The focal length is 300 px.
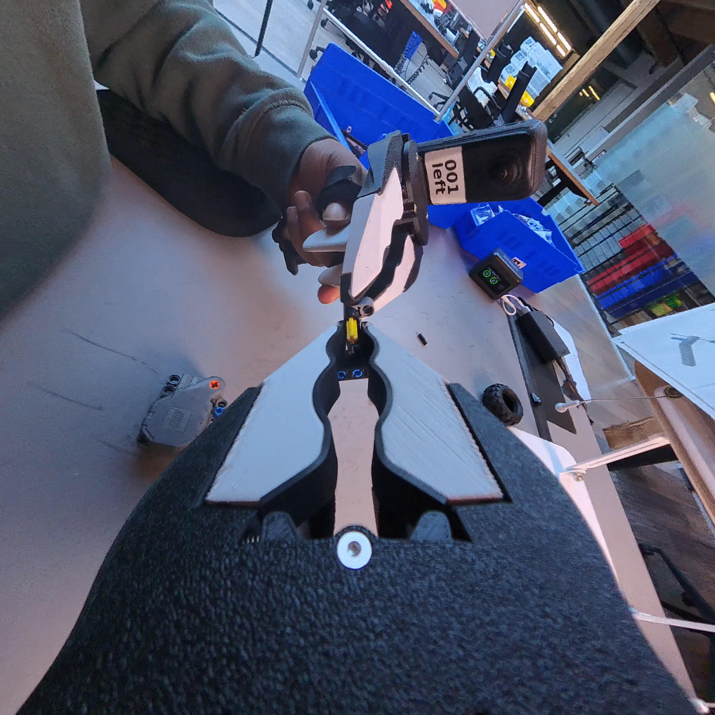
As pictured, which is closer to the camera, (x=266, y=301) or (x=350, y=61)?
(x=266, y=301)

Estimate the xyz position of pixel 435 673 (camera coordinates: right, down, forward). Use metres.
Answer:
(0.010, 0.042, 0.039)

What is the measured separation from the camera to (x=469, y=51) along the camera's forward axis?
2.266 meters

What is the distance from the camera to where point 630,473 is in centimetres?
218.9

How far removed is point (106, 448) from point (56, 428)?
2.6cm

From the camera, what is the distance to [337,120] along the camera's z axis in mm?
533

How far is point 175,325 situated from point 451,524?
9.24 inches

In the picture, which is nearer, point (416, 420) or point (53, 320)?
point (416, 420)

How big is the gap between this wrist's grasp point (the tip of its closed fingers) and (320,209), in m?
0.107

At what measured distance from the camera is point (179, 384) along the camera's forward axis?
0.634ft

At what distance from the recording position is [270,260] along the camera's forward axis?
12.24 inches

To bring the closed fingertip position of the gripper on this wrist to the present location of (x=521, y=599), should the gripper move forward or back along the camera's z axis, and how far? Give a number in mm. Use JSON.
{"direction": "back", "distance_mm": 107}

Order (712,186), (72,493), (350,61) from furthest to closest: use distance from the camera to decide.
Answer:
1. (712,186)
2. (350,61)
3. (72,493)

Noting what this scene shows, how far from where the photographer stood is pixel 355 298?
0.488 feet

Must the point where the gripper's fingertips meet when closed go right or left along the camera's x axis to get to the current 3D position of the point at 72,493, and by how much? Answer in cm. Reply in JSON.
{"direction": "left", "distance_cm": 14.8}

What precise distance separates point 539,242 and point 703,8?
741.0cm

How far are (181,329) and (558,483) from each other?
0.244 meters

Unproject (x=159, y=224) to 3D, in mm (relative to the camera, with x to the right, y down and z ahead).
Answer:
(-171, -115, 259)

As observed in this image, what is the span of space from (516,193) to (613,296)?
5306 mm

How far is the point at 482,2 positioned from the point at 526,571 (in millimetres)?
2700

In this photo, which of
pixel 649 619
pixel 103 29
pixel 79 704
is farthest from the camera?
pixel 649 619

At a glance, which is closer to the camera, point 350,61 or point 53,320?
point 53,320

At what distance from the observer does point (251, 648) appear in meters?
0.041

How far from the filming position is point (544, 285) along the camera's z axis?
0.704 meters

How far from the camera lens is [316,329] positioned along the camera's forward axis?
300mm

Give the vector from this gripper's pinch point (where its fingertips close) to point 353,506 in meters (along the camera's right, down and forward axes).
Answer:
(-0.003, 0.131, 0.081)

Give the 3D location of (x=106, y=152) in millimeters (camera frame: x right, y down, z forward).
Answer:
(-195, -159, 234)
